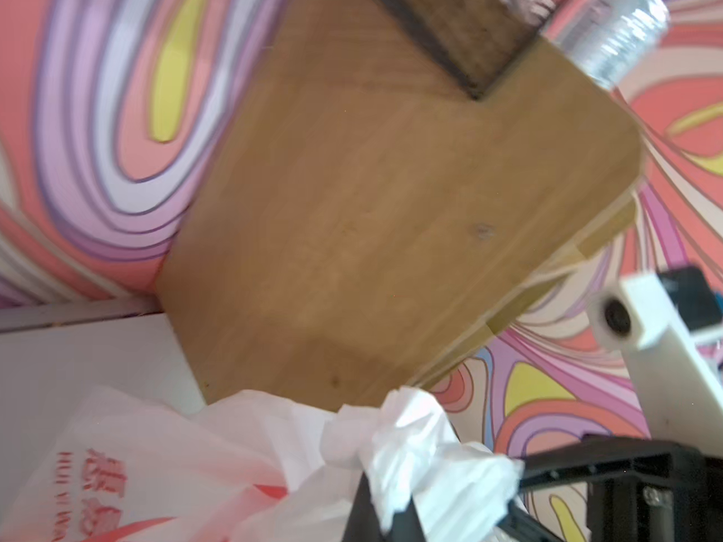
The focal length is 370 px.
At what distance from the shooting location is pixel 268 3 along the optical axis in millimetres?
307

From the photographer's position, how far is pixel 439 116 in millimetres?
225

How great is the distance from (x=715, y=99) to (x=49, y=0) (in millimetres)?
665

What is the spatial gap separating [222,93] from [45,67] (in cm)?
11.9

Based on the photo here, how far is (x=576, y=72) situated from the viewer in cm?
18.0

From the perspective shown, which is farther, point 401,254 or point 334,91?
point 334,91

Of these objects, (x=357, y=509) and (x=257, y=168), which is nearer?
(x=357, y=509)

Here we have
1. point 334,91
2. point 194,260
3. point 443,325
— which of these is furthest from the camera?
point 194,260

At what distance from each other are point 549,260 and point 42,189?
374mm

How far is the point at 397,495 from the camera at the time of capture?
79 mm

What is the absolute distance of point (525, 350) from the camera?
23.30 inches

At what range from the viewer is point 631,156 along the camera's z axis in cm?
16.8

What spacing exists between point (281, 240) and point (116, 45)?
0.543 ft

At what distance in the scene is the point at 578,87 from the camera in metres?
0.180

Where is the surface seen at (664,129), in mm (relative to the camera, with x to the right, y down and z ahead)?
(403, -176, 480)

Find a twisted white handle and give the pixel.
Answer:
(421, 438)

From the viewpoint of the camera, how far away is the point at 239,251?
0.346 meters

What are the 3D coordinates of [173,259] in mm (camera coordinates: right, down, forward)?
(-203, -11, 417)
